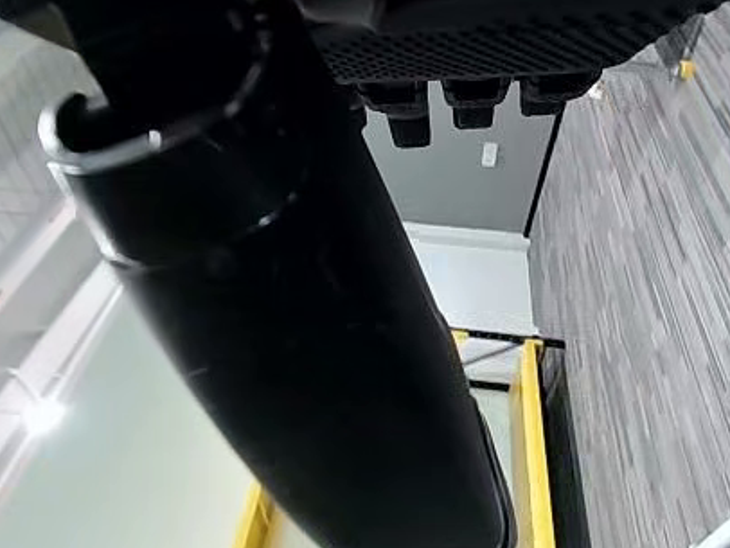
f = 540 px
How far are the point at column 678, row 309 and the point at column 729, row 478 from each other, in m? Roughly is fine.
0.47
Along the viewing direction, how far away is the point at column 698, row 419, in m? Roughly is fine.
1.29
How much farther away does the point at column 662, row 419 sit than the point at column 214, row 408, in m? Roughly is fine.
1.40
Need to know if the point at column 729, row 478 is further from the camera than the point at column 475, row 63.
Yes.
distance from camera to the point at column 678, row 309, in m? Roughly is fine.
1.44
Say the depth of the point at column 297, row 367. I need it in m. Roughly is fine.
0.06
